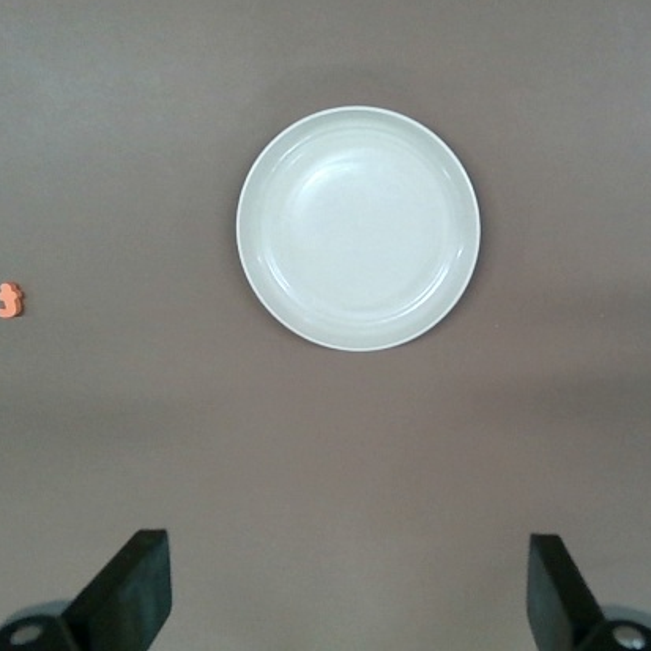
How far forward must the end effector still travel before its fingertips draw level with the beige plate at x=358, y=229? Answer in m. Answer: 0.365 m
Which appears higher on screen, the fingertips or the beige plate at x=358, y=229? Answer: the beige plate at x=358, y=229
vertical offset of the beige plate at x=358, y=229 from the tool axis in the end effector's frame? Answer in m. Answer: up by 0.099 m
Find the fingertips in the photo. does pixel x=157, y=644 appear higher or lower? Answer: lower
